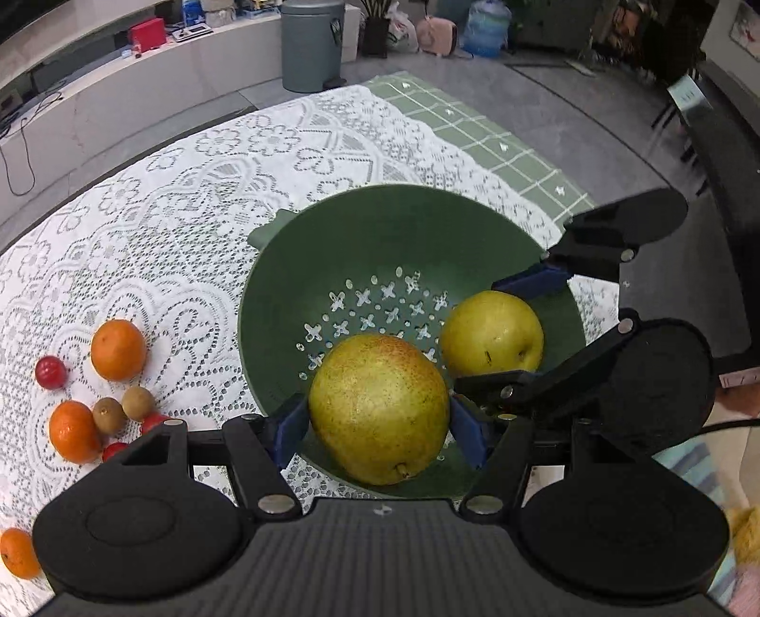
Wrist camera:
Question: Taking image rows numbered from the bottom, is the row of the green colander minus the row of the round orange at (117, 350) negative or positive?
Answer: positive

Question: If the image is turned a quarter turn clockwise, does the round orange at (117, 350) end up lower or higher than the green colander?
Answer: higher

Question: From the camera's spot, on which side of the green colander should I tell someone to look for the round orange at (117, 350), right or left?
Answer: left

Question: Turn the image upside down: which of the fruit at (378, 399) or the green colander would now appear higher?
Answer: the fruit

